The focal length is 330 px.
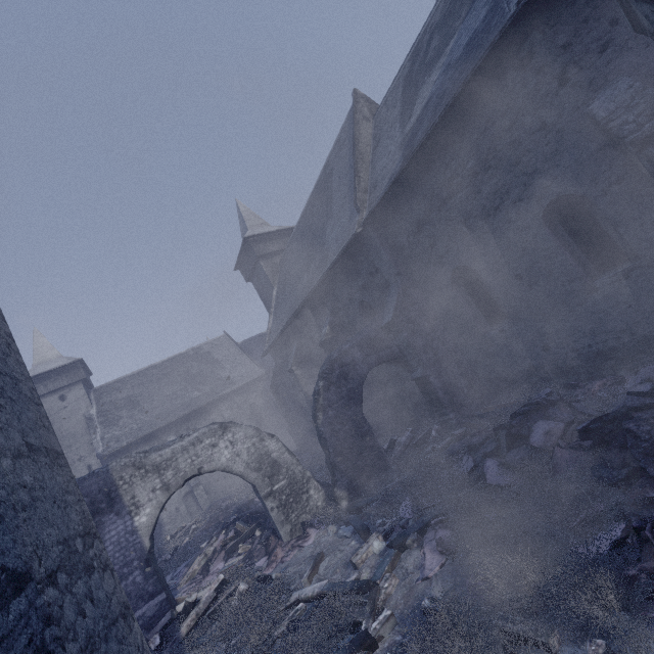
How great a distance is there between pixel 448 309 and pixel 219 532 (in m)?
11.6

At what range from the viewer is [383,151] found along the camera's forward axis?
11398mm

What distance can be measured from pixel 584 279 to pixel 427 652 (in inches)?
293

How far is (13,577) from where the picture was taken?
6.08 ft

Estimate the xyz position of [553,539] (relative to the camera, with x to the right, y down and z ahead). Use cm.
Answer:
(282, 264, 407)

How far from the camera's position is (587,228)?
275 inches

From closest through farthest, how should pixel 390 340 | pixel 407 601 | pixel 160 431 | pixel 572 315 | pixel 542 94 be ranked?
pixel 407 601, pixel 542 94, pixel 572 315, pixel 390 340, pixel 160 431

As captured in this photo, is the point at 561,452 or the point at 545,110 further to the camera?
the point at 545,110

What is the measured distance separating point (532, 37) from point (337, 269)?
8.38m

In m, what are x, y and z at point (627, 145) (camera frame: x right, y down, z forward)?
(4.84, -2.91, 5.25)

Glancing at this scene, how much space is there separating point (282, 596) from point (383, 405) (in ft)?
26.6

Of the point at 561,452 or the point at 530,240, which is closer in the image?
the point at 561,452

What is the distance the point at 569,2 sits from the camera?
611 centimetres

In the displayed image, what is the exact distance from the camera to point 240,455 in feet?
30.8

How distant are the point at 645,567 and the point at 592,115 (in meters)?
6.95

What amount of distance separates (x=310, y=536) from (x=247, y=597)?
2285 mm

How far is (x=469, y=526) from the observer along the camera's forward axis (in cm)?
511

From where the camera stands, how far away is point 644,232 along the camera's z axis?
6176 mm

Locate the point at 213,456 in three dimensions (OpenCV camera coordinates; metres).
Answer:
(-3.20, 3.63, 9.17)

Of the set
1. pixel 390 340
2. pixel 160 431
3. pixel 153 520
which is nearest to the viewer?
pixel 153 520

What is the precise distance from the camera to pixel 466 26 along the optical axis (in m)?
8.12

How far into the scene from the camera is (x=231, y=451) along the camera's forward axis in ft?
30.7

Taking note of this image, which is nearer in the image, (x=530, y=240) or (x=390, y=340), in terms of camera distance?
(x=530, y=240)
